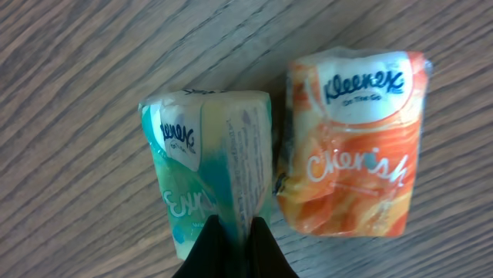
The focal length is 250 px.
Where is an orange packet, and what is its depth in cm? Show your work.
Pixel: (348, 165)
Edges: (285, 134), (418, 149)
Size in the image = √((418 − 285)² + (149 − 134)²) = 134 px
Real size ≈ 5.0 cm
Distance = focal length × real size ÷ size in the image = 250 × 5.0 ÷ 134 = 9.3 cm
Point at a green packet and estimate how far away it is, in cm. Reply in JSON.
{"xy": [206, 127], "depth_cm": 7.9}
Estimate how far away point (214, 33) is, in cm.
11.5
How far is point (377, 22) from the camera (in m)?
0.110
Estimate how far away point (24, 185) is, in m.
0.140
